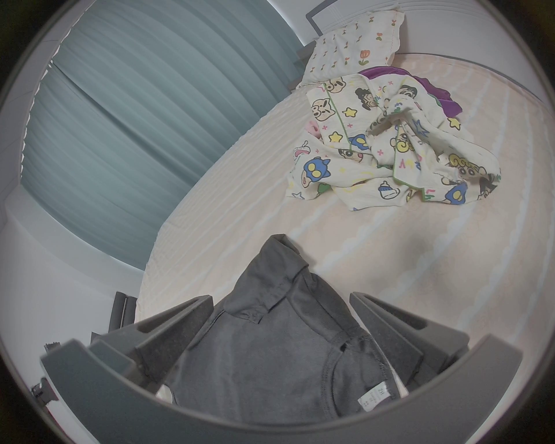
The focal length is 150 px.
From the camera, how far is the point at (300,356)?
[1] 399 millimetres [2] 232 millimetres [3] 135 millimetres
[3]
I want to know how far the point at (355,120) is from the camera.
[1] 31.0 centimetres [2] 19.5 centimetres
[2]
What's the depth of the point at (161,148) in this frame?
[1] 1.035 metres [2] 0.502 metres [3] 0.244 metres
[1]
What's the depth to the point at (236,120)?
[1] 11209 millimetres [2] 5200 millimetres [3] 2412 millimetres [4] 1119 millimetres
[4]
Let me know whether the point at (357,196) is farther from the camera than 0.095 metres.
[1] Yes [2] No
[1]
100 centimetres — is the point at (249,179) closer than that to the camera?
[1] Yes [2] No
[1]
